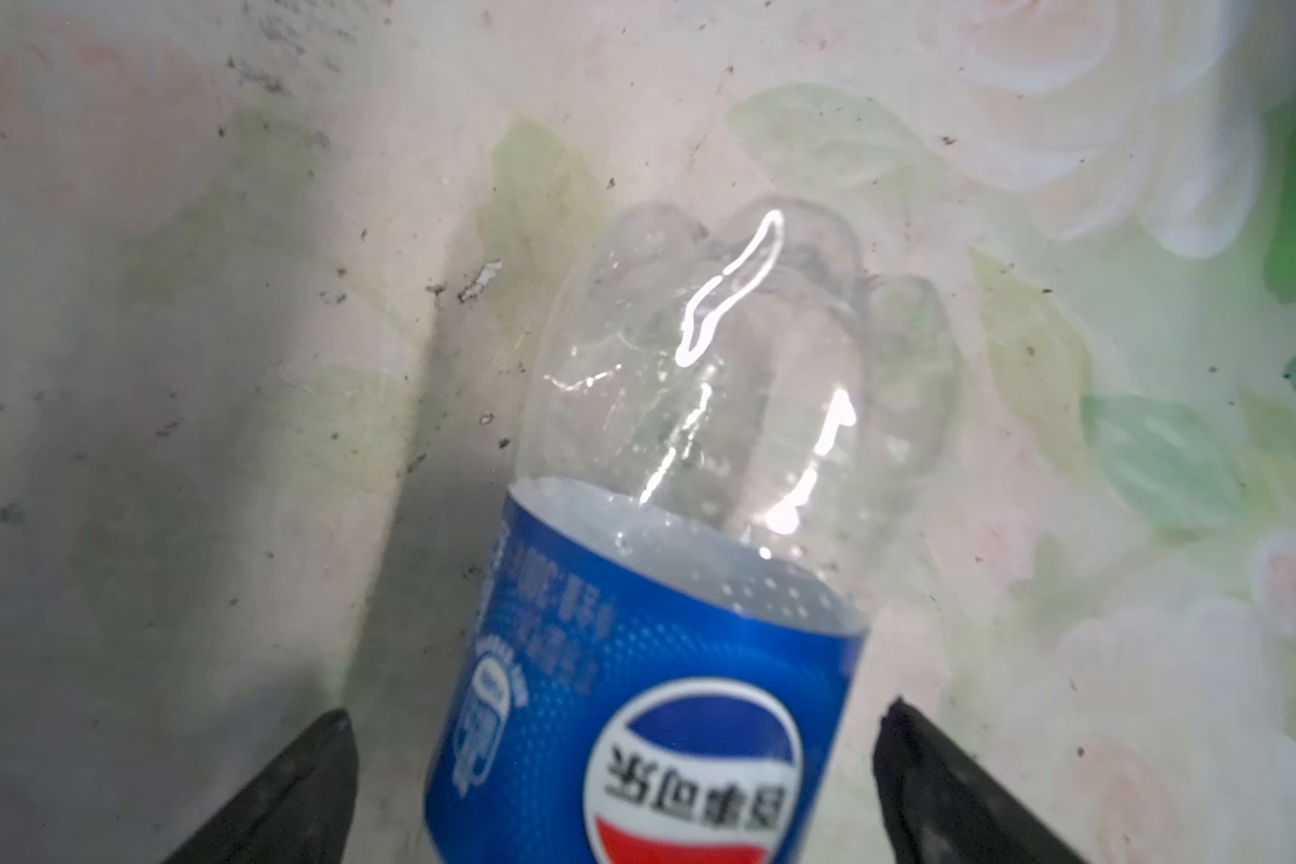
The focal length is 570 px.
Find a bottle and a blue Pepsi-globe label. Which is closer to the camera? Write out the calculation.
Bottle: at (739, 401), depth ≈ 12.8 cm
Blue Pepsi-globe label: at (643, 721), depth ≈ 6.2 cm
Depths: 6.2 < 12.8
Answer: blue Pepsi-globe label
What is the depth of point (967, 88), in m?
0.143
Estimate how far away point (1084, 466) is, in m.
0.138
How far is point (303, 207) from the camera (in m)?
0.121
